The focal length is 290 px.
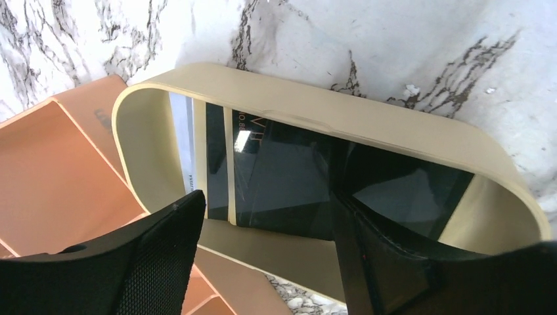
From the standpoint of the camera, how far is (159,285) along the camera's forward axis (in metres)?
0.093

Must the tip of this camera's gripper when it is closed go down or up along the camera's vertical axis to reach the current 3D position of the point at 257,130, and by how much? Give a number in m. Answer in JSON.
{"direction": "up", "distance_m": 0.033}

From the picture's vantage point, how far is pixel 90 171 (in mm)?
208

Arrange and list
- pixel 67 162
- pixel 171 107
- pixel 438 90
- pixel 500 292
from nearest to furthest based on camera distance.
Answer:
pixel 500 292
pixel 438 90
pixel 171 107
pixel 67 162

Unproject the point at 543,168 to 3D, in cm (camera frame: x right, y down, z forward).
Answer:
(11.3, 0.3, 12.1)

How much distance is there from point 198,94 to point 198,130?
4.5 cm

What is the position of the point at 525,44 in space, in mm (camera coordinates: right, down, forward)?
(88, -42, 102)

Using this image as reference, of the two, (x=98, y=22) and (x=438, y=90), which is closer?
(x=438, y=90)

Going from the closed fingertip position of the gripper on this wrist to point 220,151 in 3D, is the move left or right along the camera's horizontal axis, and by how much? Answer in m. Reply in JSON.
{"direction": "left", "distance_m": 0.025}

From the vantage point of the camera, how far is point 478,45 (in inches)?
4.19

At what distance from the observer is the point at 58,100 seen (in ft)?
0.497

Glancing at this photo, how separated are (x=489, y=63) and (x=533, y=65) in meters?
0.014

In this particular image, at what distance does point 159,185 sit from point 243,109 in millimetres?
104

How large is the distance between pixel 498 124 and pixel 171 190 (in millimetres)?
181

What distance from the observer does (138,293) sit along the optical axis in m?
0.079

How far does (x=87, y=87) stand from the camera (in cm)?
16.6

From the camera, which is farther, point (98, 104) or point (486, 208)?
point (98, 104)

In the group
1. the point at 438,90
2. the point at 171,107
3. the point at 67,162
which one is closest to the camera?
the point at 438,90

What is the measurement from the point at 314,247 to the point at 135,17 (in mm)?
165

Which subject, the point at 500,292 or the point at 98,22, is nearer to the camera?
the point at 500,292

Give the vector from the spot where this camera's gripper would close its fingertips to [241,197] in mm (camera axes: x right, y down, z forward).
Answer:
(-16, 3, 17)

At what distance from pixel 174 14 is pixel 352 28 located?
9.1 centimetres

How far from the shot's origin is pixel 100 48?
0.175m

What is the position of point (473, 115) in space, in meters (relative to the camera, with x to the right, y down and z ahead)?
(0.082, -0.019, 0.120)

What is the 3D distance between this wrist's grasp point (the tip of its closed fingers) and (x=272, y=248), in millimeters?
39

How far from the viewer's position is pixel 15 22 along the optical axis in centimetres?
19.0

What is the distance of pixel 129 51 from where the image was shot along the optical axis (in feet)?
0.552
